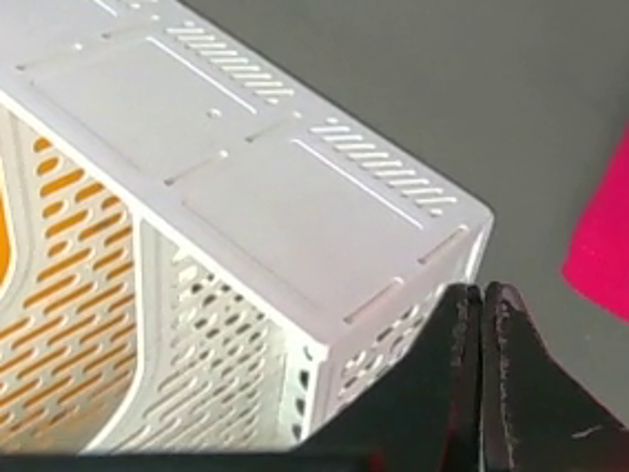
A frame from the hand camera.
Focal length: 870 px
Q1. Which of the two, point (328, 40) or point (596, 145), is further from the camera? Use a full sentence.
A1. Of point (328, 40) and point (596, 145), the one farther from the camera is point (328, 40).

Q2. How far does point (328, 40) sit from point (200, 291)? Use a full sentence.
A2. A string stretched from point (200, 291) to point (328, 40) would measure 11.0cm.

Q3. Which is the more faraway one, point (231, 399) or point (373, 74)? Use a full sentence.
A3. Between point (373, 74) and point (231, 399), the one that lies farther from the camera is point (231, 399).

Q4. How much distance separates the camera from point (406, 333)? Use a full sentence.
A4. The camera is separated from point (406, 333) by 31.7cm.

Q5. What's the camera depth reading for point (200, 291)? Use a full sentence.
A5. Point (200, 291) appears at a camera distance of 35.3cm.

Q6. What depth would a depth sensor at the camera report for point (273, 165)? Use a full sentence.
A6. In this image, the depth of point (273, 165) is roughly 31.1cm.

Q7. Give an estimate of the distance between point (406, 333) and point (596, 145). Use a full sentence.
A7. Point (406, 333) and point (596, 145) sit about 10.1cm from each other.

